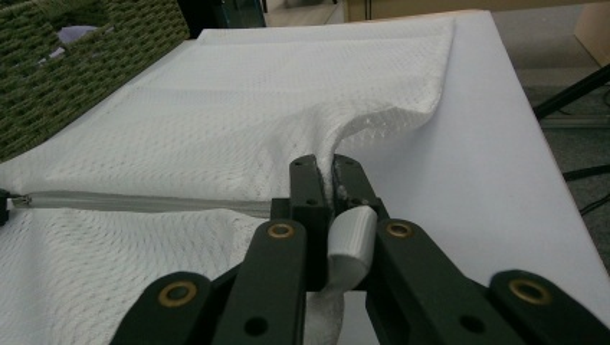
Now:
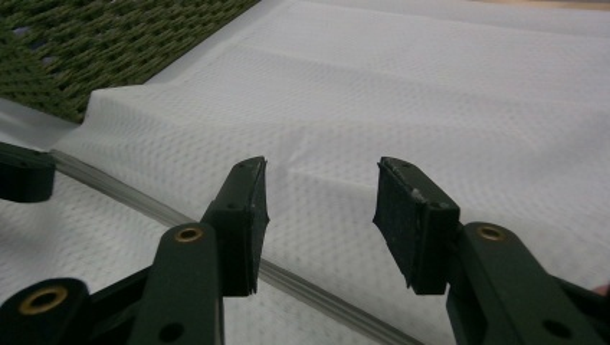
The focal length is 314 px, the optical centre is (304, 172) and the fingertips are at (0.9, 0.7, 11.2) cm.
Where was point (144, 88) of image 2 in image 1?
[58, 136]
